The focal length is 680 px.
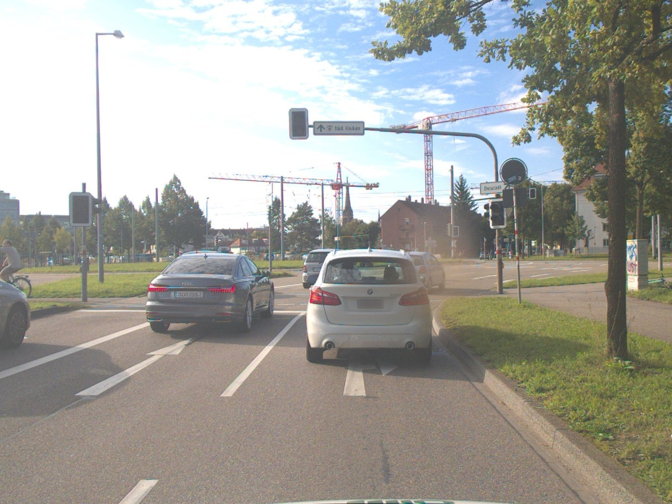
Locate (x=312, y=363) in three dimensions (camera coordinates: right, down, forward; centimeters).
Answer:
(-33, 148, 942)

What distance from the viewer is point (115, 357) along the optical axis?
10164 millimetres

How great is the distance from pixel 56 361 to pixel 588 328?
8225 millimetres

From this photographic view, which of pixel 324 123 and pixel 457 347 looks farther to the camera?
pixel 324 123

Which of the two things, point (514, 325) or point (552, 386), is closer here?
point (552, 386)

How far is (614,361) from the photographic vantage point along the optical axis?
24.1 ft

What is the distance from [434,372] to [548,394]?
2.37 metres

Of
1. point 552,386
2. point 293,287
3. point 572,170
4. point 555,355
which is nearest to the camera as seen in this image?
point 552,386

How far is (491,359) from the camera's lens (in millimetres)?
8739

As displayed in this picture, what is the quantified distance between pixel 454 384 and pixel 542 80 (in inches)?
175

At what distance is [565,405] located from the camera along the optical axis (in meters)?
5.92

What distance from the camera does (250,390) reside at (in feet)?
25.1

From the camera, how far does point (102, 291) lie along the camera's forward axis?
2404 cm

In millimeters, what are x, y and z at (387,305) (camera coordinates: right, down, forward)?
(674, 664, 8912)

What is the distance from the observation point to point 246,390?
765 cm

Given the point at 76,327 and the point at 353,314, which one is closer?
the point at 353,314

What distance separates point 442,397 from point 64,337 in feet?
26.1

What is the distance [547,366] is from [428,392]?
140 centimetres

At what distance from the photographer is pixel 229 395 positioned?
24.3 feet

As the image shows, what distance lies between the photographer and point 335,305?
890 cm

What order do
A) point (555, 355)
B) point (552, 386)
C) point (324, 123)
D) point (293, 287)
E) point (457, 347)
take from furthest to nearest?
point (293, 287), point (324, 123), point (457, 347), point (555, 355), point (552, 386)

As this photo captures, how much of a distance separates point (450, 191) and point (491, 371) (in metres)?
57.2

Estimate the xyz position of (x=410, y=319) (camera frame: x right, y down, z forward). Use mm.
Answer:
(986, 846, 8903)
